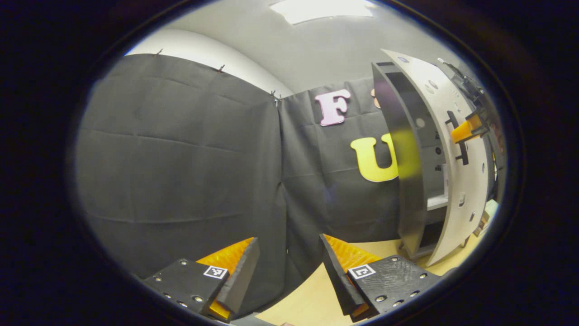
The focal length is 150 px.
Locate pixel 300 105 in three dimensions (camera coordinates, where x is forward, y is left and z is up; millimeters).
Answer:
(1212, -111, 602)

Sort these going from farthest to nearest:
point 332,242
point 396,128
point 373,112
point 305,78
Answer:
point 305,78
point 373,112
point 396,128
point 332,242

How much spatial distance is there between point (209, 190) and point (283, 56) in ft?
8.81

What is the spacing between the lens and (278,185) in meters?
1.09

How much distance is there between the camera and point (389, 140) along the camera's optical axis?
0.78 meters

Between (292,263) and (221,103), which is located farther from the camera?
(292,263)

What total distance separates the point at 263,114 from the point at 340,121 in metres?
0.65

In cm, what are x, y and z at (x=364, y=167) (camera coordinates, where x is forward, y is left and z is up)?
(83.8, -49.2, -2.6)

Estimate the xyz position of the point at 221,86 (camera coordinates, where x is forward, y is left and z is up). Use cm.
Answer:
(84.0, 49.4, 64.9)

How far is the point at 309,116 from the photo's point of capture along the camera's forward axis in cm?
114.5

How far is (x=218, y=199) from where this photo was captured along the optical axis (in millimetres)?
675

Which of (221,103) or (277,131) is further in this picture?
(277,131)

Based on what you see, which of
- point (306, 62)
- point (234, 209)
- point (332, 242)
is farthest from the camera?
point (306, 62)

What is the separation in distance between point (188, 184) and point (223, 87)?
0.81 metres

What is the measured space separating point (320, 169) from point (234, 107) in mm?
801

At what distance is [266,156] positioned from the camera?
107.1 centimetres

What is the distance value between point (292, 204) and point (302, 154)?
0.45 meters

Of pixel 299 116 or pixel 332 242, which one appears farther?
pixel 299 116

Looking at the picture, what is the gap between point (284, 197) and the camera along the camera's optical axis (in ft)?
3.60

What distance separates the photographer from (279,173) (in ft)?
3.74

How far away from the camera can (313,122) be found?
1.11 meters

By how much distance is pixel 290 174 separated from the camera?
1.10m

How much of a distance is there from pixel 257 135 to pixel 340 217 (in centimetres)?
89.9
